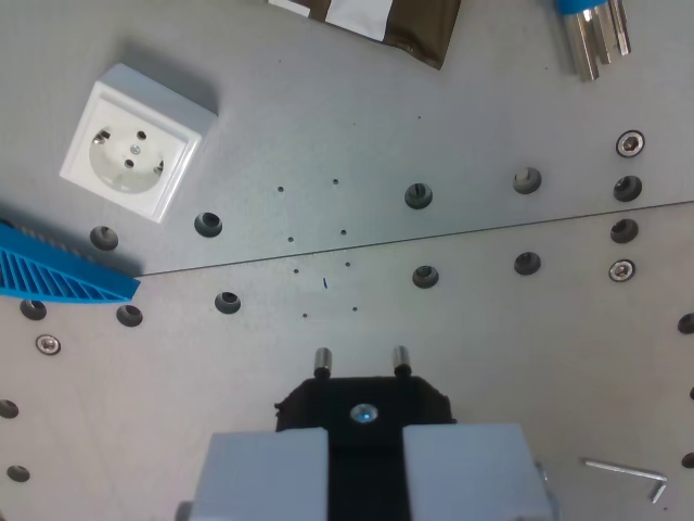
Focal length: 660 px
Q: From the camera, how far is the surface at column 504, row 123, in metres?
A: Maybe 0.410 metres.
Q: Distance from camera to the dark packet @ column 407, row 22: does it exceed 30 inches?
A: no
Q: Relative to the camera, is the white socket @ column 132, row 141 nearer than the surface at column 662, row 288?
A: yes
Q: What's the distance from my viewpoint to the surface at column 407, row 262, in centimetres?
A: 45.1 centimetres, roughly.
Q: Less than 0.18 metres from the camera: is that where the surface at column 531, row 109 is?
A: no
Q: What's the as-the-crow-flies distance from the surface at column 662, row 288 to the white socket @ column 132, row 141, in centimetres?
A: Roughly 35.7 centimetres in a straight line.
